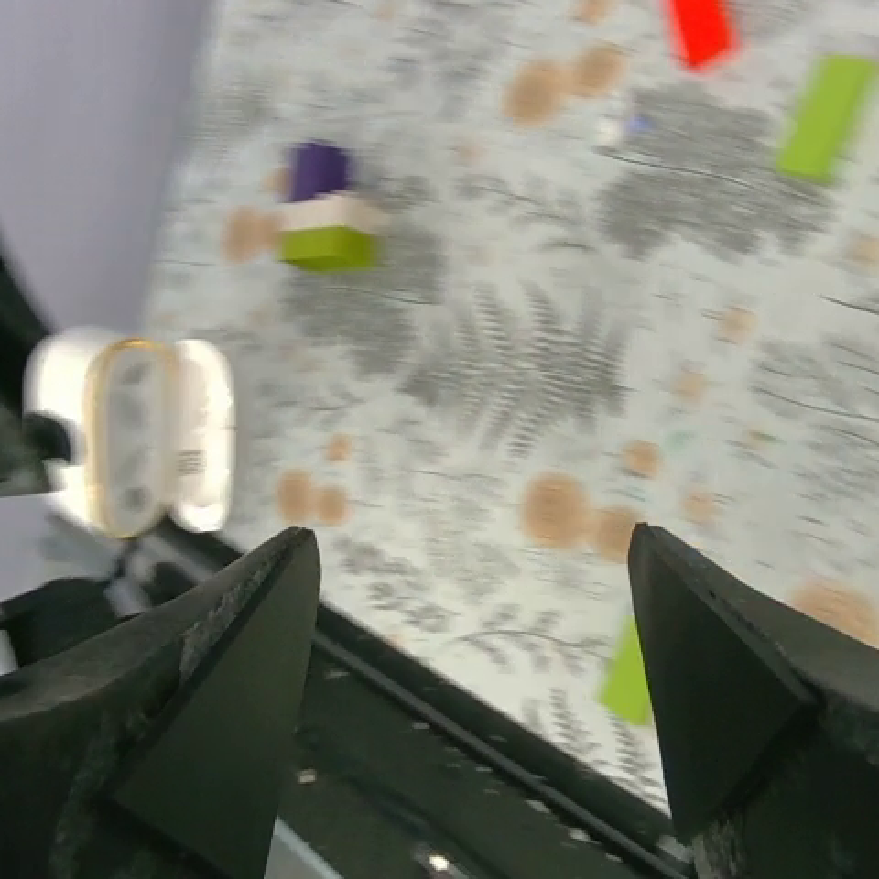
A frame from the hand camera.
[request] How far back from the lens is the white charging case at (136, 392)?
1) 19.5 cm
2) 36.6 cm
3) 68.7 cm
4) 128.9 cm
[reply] 1
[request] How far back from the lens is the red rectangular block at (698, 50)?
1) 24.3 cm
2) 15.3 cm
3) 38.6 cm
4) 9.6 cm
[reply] 3
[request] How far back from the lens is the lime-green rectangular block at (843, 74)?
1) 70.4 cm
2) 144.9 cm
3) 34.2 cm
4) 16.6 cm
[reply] 3
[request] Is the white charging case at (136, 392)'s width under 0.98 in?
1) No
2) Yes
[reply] 1
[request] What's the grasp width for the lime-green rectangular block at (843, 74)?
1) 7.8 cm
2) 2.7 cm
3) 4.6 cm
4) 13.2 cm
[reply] 2
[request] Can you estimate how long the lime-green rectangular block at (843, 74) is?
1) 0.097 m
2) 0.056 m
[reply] 2
